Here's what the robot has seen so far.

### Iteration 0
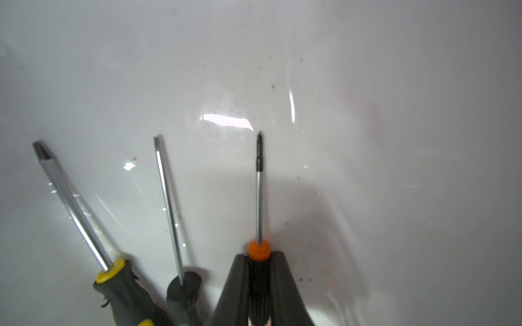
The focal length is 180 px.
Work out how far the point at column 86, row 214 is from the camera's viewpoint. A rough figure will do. 4 inches

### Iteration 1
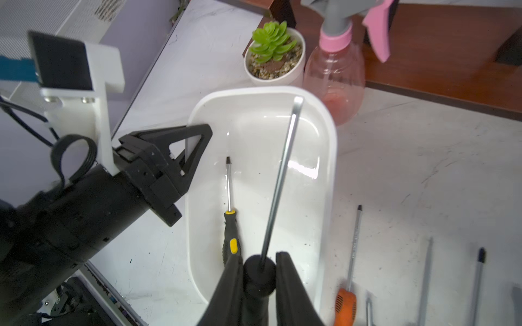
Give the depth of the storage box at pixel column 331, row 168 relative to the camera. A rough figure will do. 6 inches
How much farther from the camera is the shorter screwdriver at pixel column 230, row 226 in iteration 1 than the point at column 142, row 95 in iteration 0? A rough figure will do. 7 inches
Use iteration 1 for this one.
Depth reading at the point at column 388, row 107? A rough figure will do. 11 inches
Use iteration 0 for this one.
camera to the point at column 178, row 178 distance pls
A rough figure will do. 3 inches
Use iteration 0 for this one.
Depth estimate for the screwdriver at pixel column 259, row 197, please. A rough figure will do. 3 inches
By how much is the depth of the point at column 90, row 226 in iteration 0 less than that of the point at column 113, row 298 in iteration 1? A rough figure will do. 9 inches
